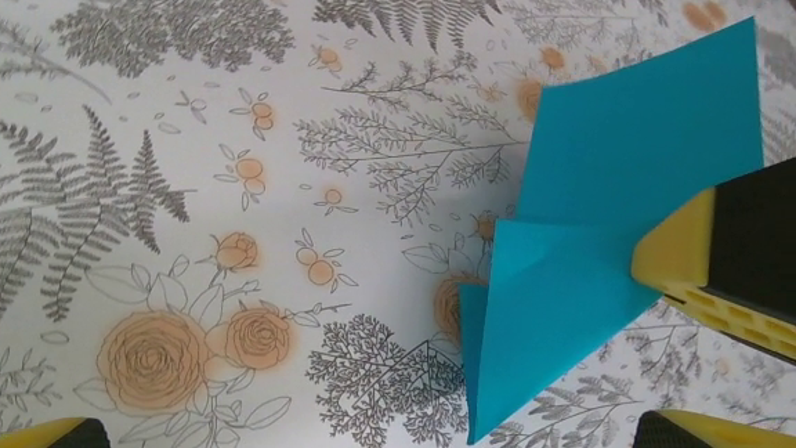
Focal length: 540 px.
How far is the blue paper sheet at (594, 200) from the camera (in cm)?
23.0
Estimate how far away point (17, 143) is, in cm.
22.4
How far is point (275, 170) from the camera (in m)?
0.264
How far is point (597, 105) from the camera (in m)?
0.254
